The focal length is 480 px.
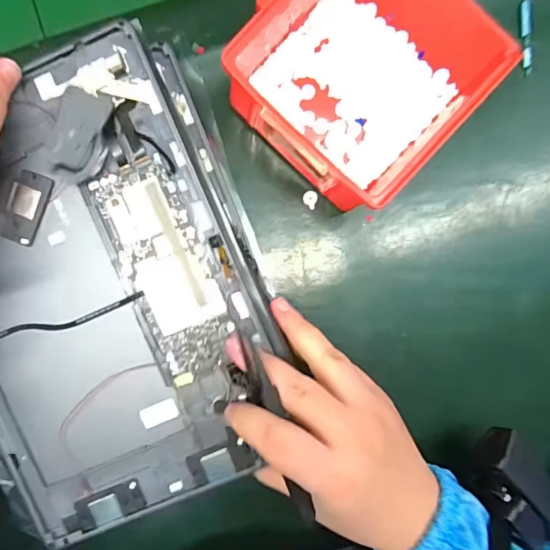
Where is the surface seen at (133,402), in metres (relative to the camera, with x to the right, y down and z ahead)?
(-0.083, 0.074, 0.265)

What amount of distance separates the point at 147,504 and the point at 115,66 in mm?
249

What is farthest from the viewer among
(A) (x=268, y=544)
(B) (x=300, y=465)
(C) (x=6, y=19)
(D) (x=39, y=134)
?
(C) (x=6, y=19)

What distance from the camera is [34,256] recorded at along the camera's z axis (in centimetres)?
26.1

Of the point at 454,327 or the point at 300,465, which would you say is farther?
the point at 454,327

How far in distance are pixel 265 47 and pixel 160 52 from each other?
0.228ft

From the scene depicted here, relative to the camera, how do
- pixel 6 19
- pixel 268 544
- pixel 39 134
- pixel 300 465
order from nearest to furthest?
pixel 300 465 < pixel 39 134 < pixel 268 544 < pixel 6 19

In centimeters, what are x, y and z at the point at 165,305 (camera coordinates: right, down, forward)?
(-6.3, 1.8, 26.2)

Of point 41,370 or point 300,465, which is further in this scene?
point 41,370

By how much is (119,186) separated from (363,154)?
0.16 metres

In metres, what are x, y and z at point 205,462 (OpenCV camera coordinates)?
(-0.041, 0.109, 0.266)

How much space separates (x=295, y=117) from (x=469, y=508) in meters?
0.26

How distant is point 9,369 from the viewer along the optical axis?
0.26 meters

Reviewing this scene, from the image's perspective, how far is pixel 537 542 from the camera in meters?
0.27

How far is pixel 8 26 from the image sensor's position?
0.35m

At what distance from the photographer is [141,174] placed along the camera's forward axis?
26.1 cm

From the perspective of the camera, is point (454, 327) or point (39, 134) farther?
point (454, 327)

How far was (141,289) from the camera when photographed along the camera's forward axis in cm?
26.2

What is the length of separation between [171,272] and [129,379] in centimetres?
6.7

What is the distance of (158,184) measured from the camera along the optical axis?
262 mm

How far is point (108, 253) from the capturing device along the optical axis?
0.26 metres

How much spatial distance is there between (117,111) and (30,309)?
0.405ft

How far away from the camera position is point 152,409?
26.6 cm
